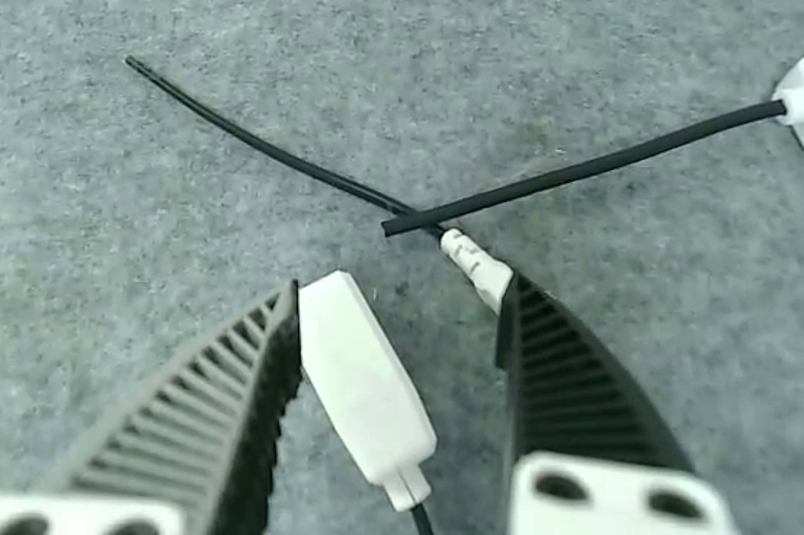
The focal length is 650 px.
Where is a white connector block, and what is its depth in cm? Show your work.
Pixel: (367, 384)
Opposite edges: (307, 286), (424, 497)
Apparent size = √((424 - 307)² + (497 - 286)²) = 241 px
Real size ≈ 5.7 cm
Distance from the camera = focal length × real size / apparent size = 650 × 5.7 / 241 = 15.4 cm
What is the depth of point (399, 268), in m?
0.199
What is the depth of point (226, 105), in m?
0.228
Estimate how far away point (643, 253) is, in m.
0.199
